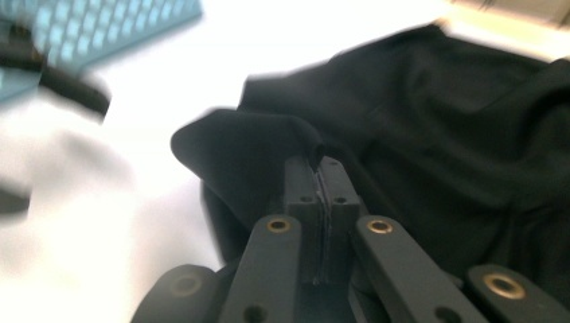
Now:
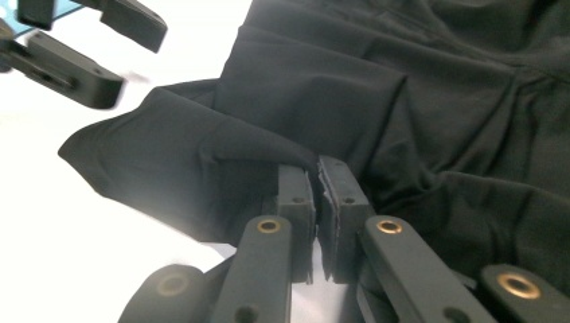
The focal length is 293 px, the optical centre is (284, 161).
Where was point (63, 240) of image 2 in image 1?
out of view
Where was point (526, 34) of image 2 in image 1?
[521, 144]
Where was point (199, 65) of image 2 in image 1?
hidden
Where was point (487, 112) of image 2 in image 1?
[486, 244]
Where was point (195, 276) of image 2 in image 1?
on the gripper
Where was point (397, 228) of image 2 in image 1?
on the gripper
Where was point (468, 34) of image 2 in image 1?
[463, 140]
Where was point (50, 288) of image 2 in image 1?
out of view
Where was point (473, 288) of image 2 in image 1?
on the gripper
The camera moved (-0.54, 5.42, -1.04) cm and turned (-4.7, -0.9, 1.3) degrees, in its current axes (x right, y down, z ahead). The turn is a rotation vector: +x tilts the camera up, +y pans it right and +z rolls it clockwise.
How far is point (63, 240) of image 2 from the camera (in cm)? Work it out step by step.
Match in image 1: out of view, so can't triangulate
Estimated depth ≈ 15.4 cm
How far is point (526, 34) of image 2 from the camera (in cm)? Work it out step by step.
Match in image 1: (521, 144)
Lens distortion: small
Without the rotation = (521, 144) rotated by (4.7, 0.9, -1.3) degrees = (530, 114)
Shift in y = 114 - 34 = 80 px
Pixels from centre = 114 - 161 = -47 px
Depth = (focal length * move down - pixels from centre * move ahead) / shift = (293 * 5.42 - (-47) * (-1.04)) / 80 = (1588.06 - 48.88) / 80 = 1539.18 / 80 = 19.2 cm
